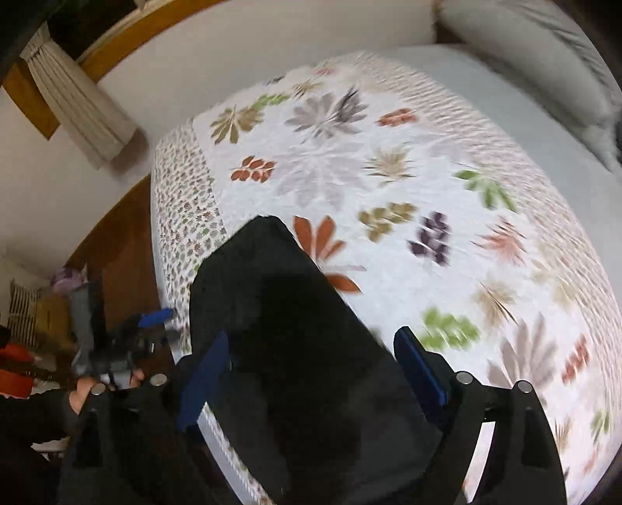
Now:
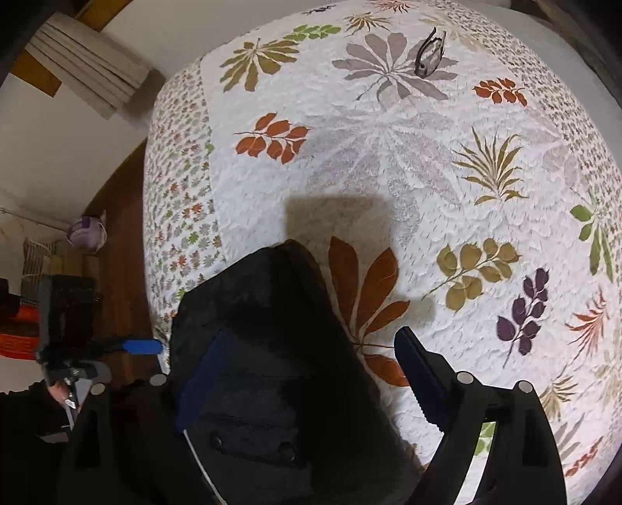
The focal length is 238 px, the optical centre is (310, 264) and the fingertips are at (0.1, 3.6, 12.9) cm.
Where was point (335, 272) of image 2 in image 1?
[298, 233]
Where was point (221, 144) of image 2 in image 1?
[220, 176]
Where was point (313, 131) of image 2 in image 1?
[278, 164]
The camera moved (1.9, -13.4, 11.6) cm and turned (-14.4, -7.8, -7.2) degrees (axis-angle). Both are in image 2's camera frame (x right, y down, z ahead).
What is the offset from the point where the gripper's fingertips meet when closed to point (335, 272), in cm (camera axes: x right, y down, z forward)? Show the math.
Same point in image 1: (298, 233)
Lens distortion: small
Corrected for the turn = (298, 233) rotated by (14.4, 7.8, 7.2) degrees = (339, 169)
Parallax in y = 169 - 272 = -103 px
Pixels from centre = 169 - 264 = -95 px
Depth = (focal length * move down - pixels from centre * move ahead) / parallax = (238 * (-13.4) - (-95) * 11.6) / (-103) = (-3189.2 - (-1102)) / (-103) = -2087.2 / (-103) = 20.3 cm
Right of the camera = (x - centre x) * depth / focal length = (335 - 310) * 20.3 / 238 = 2.1 cm
Down from the camera = (y - centre y) * depth / focal length = (272 - 264) * 20.3 / 238 = 0.7 cm
From the fingertips = (right, down, depth) - fingertips = (2.1, 0.7, 20.3) - (0.1, 3.6, 12.9) = (2.0, -2.9, 7.4) cm
Would closing now pinch that exact spot? no
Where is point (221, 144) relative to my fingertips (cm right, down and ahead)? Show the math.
Same point in image 1: (220, 176)
Lens distortion: large, but it has little effect on this depth
Corrected for the turn = (220, 176) rotated by (14.4, 7.8, 7.2) degrees = (262, 95)
Parallax in y = 95 - 144 = -49 px
Pixels from centre = 95 - 264 = -169 px
Depth = (focal length * move down - pixels from centre * move ahead) / parallax = (238 * (-13.4) - (-169) * 11.6) / (-49) = (-3189.2 - (-1960.4)) / (-49) = -1228.8 / (-49) = 25.1 cm
Right of the camera ~ -10.9 cm
Down from the camera ~ -14.8 cm
From the fingertips = (right, down, depth) - fingertips = (-10.9, -14.8, 25.1) - (0.1, 3.6, 12.9) = (-11.0, -18.4, 12.2) cm
Would closing now pinch that exact spot? no
